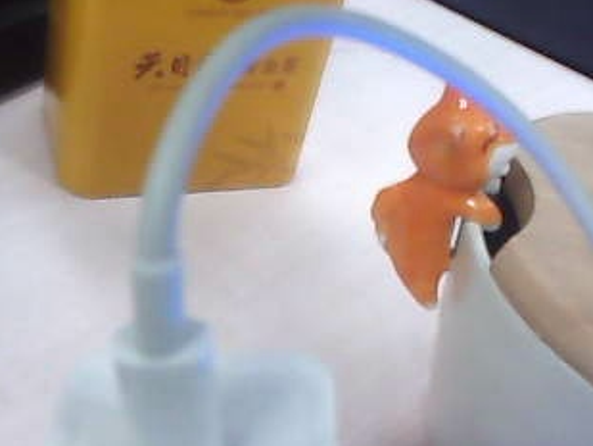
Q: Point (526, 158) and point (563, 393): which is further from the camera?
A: point (526, 158)
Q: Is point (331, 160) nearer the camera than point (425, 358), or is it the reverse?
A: point (425, 358)
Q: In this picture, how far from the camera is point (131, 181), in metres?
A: about 0.283 m
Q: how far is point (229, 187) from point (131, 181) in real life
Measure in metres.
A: about 0.035 m
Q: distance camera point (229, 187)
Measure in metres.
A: about 0.300 m
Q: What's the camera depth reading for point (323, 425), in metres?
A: about 0.097 m
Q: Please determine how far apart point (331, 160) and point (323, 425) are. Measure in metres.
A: about 0.232 m
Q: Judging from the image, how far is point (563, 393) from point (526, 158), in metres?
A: about 0.057 m
